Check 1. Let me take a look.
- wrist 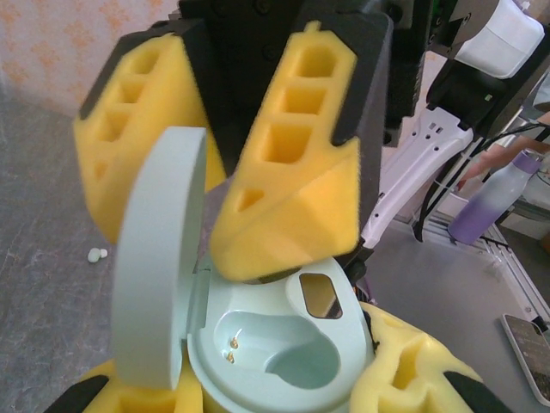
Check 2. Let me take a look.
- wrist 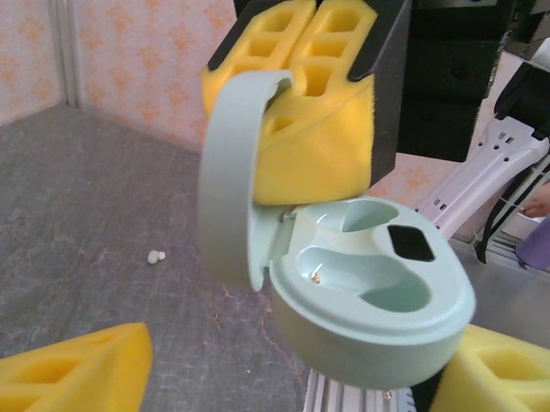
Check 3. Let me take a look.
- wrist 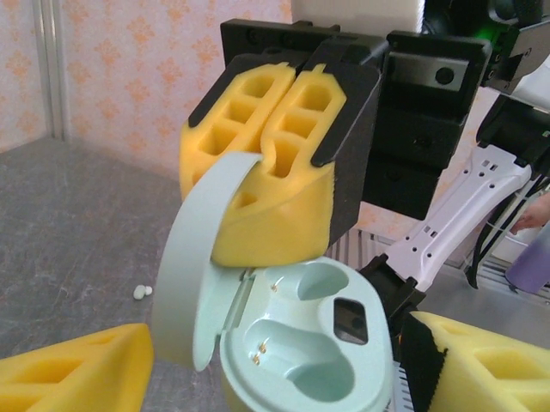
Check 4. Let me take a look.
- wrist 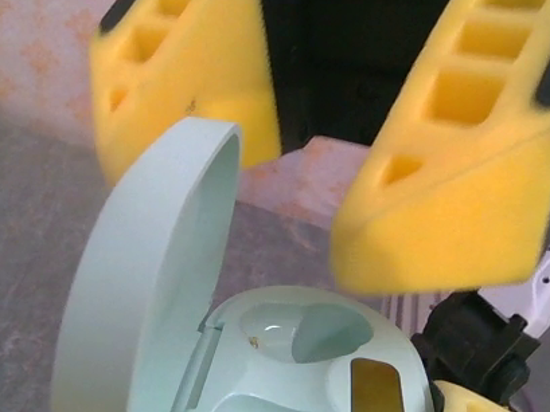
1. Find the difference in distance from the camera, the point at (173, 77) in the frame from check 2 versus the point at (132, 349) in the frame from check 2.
26 inches
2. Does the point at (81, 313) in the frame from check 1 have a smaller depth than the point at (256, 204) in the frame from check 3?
no
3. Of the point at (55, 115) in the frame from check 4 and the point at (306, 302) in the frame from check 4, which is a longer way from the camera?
the point at (55, 115) in the frame from check 4
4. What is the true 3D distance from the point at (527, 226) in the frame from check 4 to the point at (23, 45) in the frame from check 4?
34 inches
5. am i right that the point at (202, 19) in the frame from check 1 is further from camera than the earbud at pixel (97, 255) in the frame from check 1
no
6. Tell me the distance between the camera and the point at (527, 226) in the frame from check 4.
3 inches
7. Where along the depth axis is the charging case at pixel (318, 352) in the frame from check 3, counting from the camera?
3 inches
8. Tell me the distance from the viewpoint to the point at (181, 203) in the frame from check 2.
25 inches
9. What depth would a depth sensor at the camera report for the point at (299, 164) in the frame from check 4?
31 inches
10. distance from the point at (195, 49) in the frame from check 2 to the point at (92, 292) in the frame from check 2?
21 inches
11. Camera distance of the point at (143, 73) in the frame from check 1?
4 inches
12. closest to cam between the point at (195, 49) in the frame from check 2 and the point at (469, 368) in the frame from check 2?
the point at (469, 368) in the frame from check 2
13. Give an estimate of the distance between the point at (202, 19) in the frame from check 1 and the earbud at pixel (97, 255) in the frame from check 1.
17 inches
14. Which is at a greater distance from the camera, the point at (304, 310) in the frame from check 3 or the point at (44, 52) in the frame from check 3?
the point at (44, 52) in the frame from check 3
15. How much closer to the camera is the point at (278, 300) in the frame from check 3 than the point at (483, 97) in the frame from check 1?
12 inches
